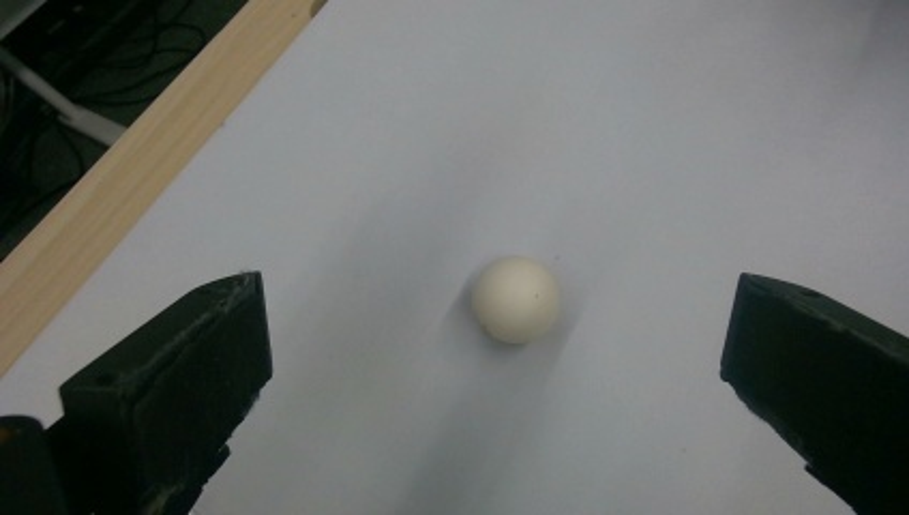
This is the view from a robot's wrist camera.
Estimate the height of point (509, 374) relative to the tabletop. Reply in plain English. It's 0.0 centimeters up.
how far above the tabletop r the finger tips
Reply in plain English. The tips are 12.5 centimeters up.
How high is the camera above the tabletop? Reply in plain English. The camera is at 23.2 centimeters.
